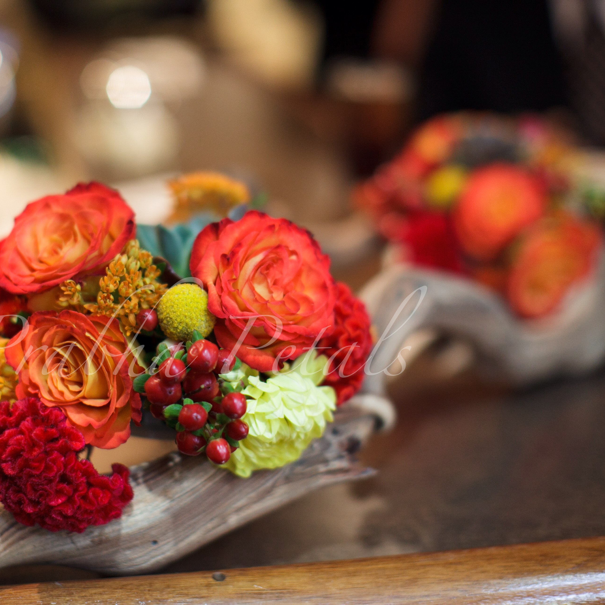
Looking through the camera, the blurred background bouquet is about six hundred forty millimetres away.
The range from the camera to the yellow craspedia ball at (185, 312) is four hundred five millimetres.
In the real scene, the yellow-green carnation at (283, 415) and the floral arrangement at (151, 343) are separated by seventy-six millimetres, point to point.
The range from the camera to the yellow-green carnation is four hundred six millimetres.
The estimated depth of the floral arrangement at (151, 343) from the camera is four hundred twenty-nine millimetres.
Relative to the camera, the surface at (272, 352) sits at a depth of four hundred thirteen millimetres.
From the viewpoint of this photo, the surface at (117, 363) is three hundred ninety-nine millimetres away.
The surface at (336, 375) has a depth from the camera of four hundred thirty-eight millimetres.
